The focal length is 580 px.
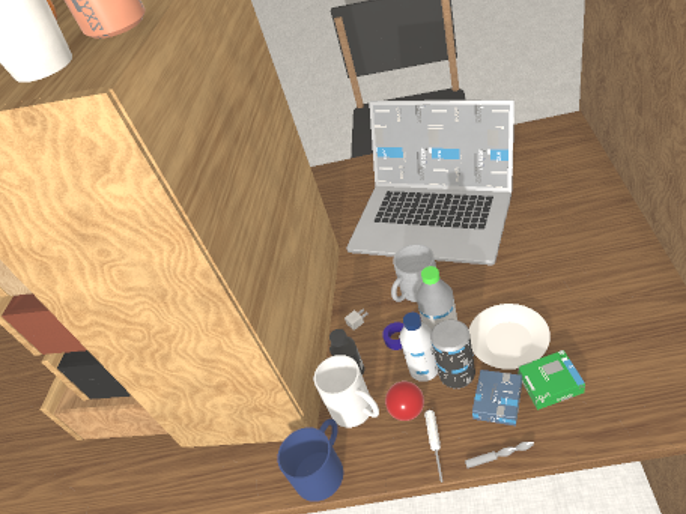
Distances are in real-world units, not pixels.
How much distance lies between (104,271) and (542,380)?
689mm

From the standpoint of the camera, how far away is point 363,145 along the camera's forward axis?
2.11 meters

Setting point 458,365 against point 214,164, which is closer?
point 214,164

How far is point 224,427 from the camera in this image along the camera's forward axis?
3.305 ft

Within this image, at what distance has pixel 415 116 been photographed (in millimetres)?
1342

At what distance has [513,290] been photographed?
1.13 meters

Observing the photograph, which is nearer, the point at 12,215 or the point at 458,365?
the point at 12,215

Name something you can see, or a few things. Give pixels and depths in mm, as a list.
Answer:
- mug (411,263): 1205 mm
- box (551,379): 945 mm
- plate (509,335): 1057 mm

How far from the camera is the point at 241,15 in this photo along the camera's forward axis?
0.90 m

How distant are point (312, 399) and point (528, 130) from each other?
0.92 metres

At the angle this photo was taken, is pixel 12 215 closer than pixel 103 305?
Yes

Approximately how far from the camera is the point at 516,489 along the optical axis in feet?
5.16

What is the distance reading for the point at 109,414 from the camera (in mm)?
1047

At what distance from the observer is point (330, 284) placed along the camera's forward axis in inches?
48.29

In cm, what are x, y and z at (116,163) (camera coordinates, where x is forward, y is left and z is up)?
(60.9, 22.9, 9.5)

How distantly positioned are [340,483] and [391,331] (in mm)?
306

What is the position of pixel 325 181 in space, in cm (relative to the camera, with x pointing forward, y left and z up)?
(154.2, 4.4, 20.1)

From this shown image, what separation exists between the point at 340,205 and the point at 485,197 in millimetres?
360
